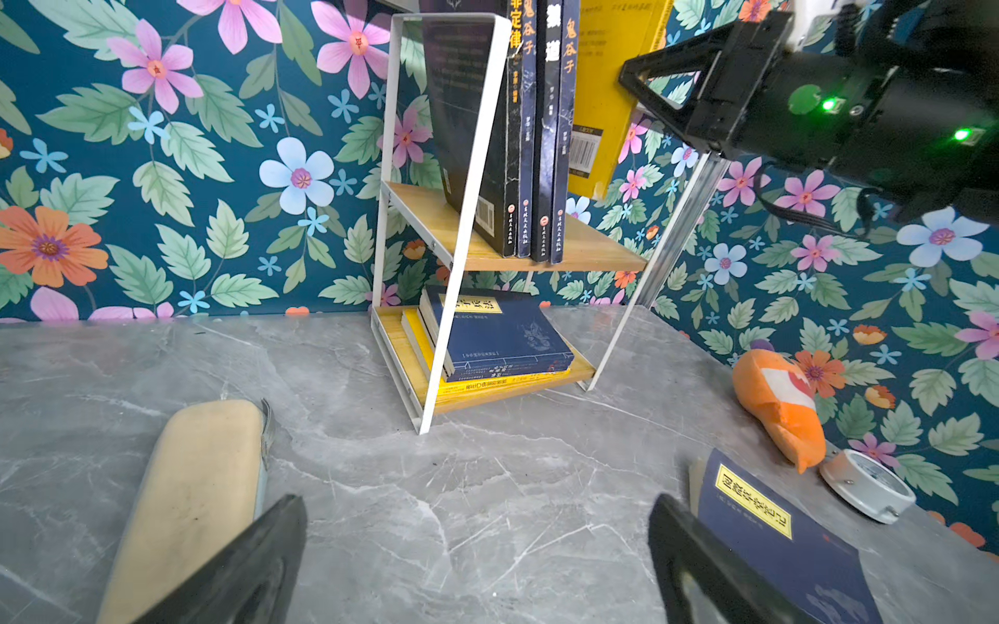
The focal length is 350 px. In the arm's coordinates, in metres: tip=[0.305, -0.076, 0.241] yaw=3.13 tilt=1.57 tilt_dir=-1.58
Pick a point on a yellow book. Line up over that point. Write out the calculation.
Yellow book: at (622, 29)
Going straight down, the gripper lands: below the image
Offset right in the image ≈ 0.084 m
Offset up in the image ≈ 0.296 m
Image right, in the arm's axes = (cos(yaw), sin(yaw)) = (cos(3.13), sin(3.13)) = (-1.000, 0.012)
Image up, in the arm's axes = (-sin(yaw), cos(yaw)) = (-0.012, -1.000)
Move = offset right * image right + offset up * image up = 0.084 * (-1.000, 0.012) + 0.296 * (-0.012, -1.000) = (-0.088, -0.295) m
New position = tip + move = (0.305, -0.076) + (-0.088, -0.295) = (0.217, -0.371) m
Length of the move = sqrt((-0.088)^2 + (-0.295)^2) = 0.308 m
Lined up before the move (within 0.02 m)? 0.308 >= 0.02, so no
